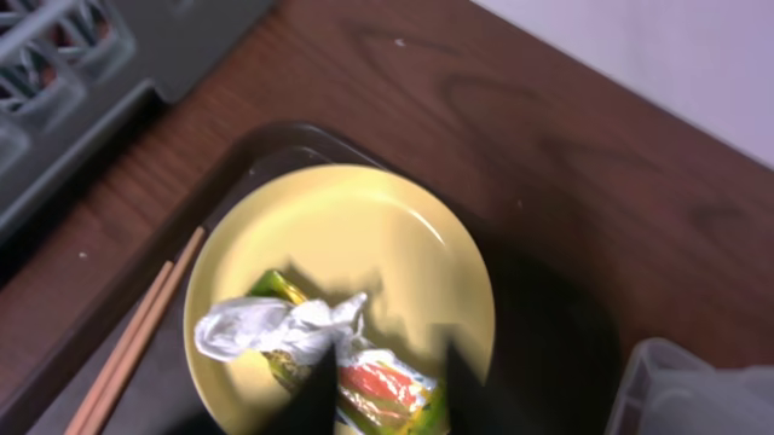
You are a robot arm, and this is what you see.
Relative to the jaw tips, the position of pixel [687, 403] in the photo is lower.
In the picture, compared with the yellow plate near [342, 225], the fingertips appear lower.
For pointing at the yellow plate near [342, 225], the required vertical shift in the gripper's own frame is down.
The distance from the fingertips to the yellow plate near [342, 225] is 18.1 centimetres.
